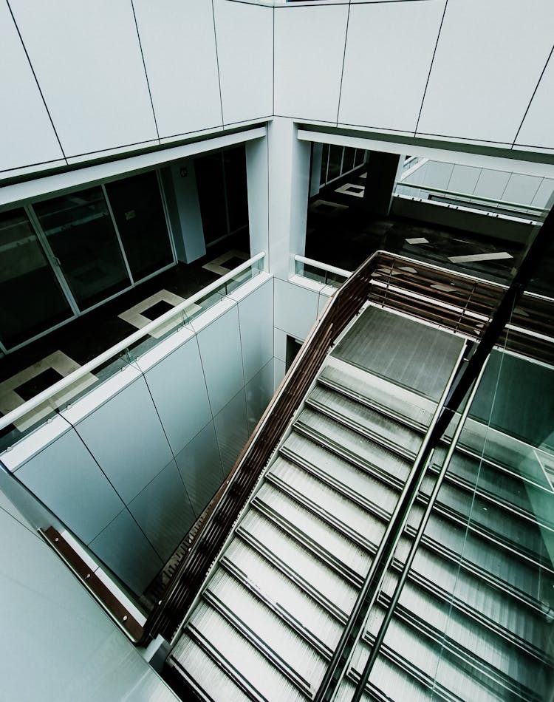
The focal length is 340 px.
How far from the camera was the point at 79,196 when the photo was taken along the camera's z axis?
612 centimetres

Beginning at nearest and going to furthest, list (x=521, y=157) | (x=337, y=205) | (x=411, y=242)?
1. (x=521, y=157)
2. (x=411, y=242)
3. (x=337, y=205)

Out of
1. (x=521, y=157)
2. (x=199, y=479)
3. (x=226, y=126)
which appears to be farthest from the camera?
(x=199, y=479)

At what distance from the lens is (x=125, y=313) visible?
650cm

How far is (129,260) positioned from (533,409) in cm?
708

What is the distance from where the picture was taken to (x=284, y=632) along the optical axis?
408cm

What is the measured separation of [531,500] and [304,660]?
3.24 m

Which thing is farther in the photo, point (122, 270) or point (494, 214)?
point (494, 214)

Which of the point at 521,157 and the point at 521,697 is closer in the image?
the point at 521,697

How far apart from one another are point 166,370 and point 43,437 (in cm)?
171

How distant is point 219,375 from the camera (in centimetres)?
627

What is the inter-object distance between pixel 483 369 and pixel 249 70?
16.0ft

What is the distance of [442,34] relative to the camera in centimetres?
367

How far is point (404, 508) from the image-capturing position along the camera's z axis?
3512 mm

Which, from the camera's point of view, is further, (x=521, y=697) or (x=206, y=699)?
(x=206, y=699)

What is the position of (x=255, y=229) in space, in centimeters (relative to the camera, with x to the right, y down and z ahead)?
(-41, -229, 646)

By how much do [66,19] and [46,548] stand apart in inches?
156

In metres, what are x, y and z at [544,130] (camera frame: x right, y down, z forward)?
(2.75, -2.26, 3.52)

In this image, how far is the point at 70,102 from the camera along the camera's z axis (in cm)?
307

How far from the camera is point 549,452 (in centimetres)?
203

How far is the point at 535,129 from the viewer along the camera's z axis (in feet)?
11.7

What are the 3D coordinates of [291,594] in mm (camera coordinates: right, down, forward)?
(178, 3001, 4234)

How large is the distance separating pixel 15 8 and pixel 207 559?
18.4 ft
